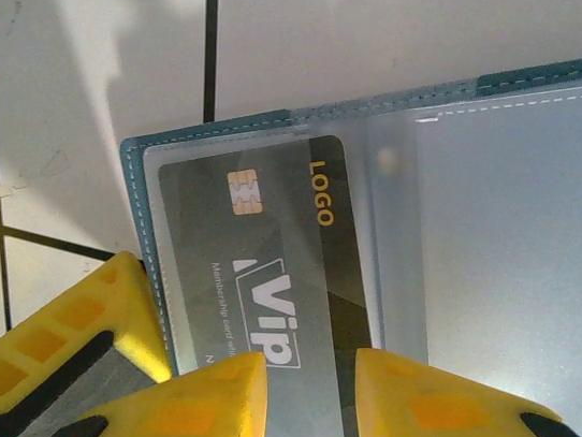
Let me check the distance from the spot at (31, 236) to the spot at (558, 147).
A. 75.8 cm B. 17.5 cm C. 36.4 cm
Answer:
B. 17.5 cm
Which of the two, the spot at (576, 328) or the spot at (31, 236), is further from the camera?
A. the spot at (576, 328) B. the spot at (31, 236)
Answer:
B. the spot at (31, 236)
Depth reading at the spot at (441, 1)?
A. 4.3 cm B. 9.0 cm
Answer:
B. 9.0 cm
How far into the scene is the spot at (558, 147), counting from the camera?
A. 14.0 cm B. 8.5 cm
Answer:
B. 8.5 cm
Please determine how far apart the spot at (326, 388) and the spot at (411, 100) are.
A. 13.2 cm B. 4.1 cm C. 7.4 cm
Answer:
C. 7.4 cm
